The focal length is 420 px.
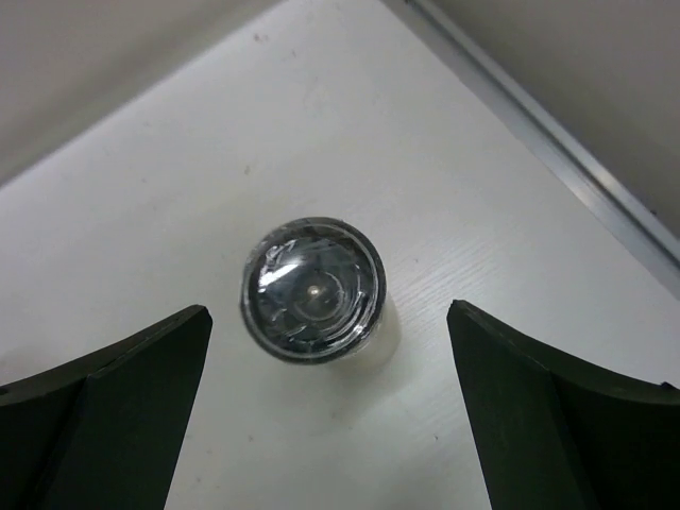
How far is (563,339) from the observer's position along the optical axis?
10.67 inches

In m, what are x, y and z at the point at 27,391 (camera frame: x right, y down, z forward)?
(-0.057, 0.024, 0.074)

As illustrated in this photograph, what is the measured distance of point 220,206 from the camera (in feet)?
1.129

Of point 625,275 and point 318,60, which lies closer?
point 625,275

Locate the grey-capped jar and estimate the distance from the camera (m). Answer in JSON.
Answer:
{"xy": [313, 290], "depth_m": 0.172}

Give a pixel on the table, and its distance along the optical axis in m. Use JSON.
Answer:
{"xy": [159, 159], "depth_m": 0.369}

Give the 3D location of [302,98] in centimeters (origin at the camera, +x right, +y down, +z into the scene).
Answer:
(-3.4, -14.0, 36.3)

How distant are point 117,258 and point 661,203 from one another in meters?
0.426

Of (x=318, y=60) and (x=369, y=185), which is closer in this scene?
(x=369, y=185)

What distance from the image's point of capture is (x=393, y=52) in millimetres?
361

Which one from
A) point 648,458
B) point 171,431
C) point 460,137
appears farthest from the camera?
point 460,137

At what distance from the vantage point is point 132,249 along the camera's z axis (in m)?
0.346

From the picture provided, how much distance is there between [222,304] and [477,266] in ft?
0.624

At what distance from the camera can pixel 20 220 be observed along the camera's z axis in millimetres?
377

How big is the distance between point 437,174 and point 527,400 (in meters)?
0.255

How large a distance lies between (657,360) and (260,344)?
24.9cm

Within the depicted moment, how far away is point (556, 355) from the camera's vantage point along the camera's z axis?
92 millimetres

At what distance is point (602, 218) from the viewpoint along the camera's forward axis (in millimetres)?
293

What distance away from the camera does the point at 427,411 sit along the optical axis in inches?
10.70
